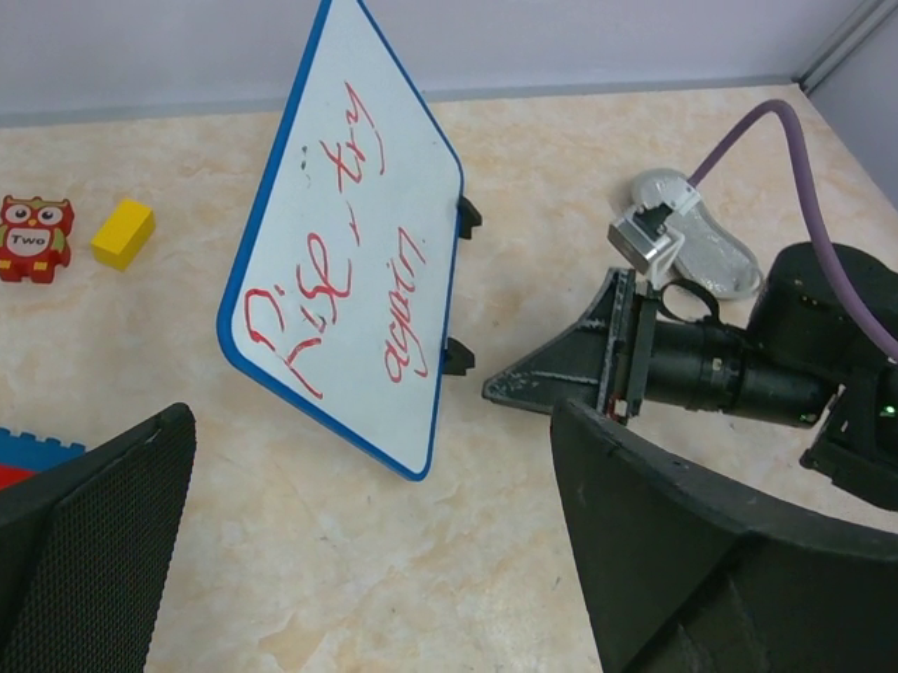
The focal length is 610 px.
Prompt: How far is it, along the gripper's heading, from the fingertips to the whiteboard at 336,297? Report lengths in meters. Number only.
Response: 0.162

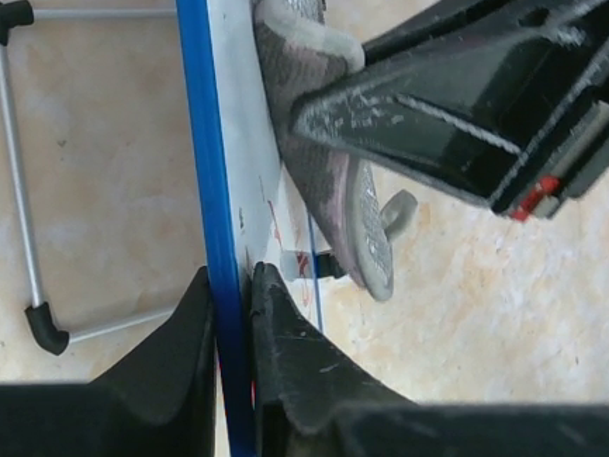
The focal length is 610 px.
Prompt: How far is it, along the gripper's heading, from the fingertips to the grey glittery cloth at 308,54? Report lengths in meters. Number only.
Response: 0.071

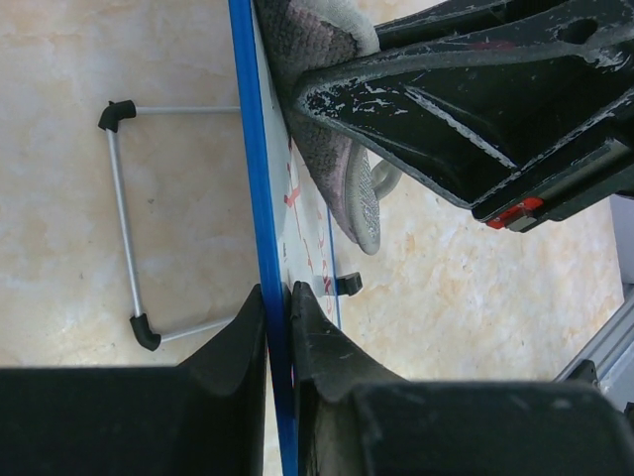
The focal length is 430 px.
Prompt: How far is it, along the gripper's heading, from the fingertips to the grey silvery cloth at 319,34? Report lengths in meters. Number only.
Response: 0.046

